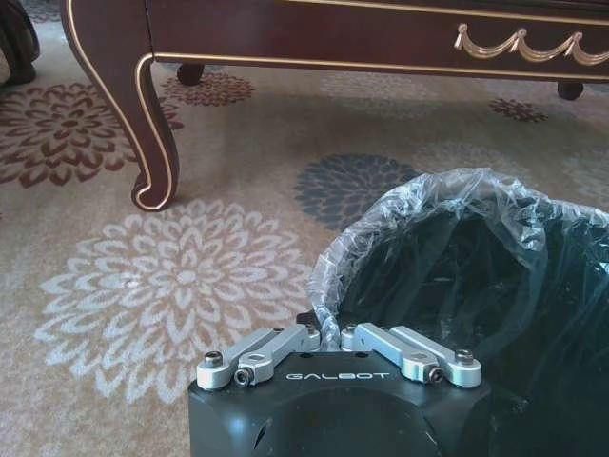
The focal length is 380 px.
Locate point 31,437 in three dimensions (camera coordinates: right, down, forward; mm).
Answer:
(-334, 247, 453)

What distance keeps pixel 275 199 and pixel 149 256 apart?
0.977 ft

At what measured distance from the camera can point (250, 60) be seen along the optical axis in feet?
1.998

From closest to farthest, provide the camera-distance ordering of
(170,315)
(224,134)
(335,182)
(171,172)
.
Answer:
(170,315)
(171,172)
(335,182)
(224,134)

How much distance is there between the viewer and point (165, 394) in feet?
1.661

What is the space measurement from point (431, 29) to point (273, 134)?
21.90 inches

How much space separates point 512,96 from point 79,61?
60.27 inches

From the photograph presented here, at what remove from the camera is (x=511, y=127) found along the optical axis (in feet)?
4.183

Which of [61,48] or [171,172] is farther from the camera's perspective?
[61,48]

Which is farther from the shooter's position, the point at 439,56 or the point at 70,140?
the point at 70,140

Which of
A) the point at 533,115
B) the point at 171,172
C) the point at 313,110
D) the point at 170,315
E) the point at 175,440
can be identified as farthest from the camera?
the point at 533,115

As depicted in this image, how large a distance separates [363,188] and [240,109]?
1.696 feet

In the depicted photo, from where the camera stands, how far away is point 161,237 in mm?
727

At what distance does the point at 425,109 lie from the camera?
1.321 metres

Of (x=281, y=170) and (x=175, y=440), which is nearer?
(x=175, y=440)

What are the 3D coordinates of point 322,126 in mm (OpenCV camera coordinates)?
(48, -329, 1146)

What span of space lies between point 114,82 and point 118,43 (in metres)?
0.064

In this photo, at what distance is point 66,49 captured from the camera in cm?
141.3

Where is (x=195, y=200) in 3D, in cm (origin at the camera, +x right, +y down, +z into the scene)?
(-24.4, -7.4, 82.3)

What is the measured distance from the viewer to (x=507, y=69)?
682 millimetres

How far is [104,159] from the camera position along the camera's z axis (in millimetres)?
907

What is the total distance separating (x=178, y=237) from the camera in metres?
0.732

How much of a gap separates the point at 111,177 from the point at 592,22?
0.992m
